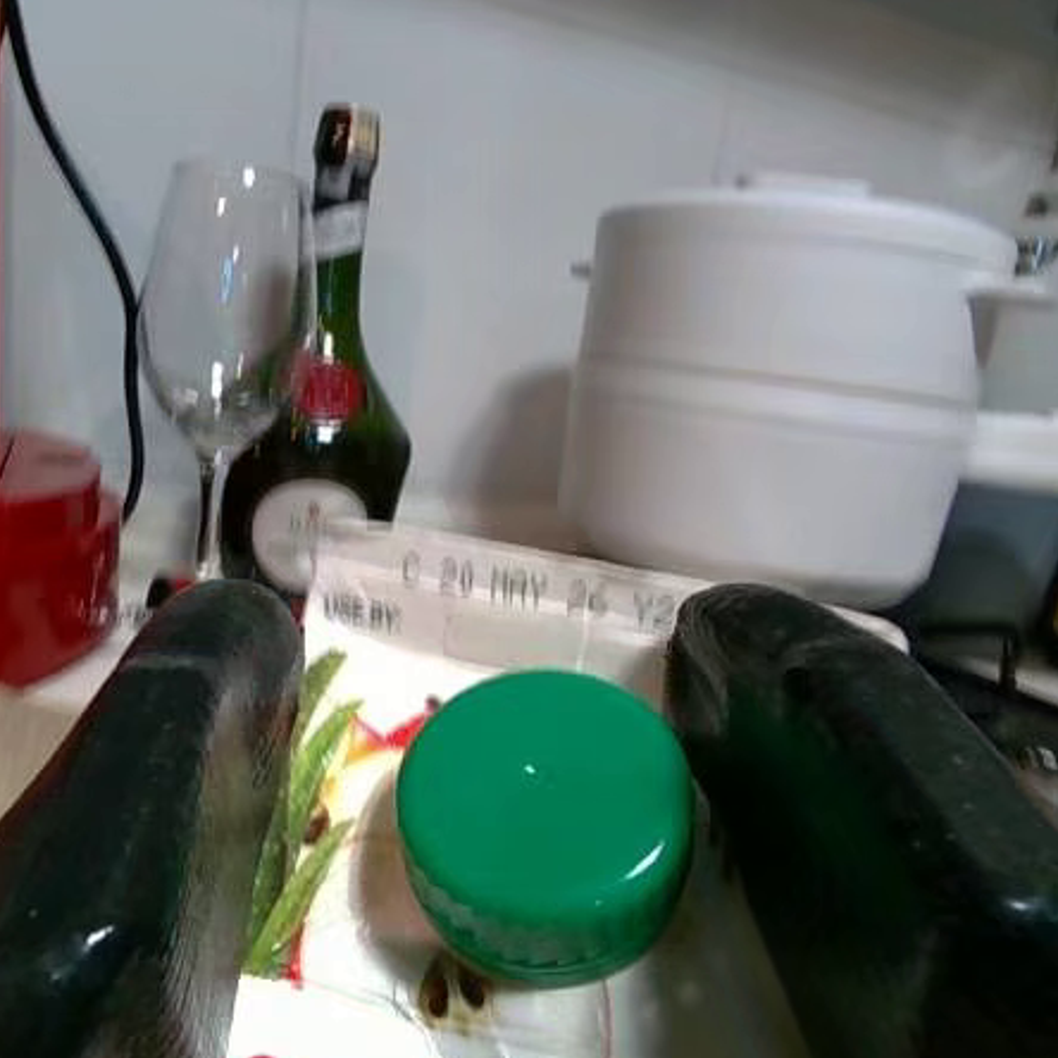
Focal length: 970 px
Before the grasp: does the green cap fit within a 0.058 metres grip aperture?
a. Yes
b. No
a. Yes
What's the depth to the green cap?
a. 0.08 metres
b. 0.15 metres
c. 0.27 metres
a. 0.08 metres
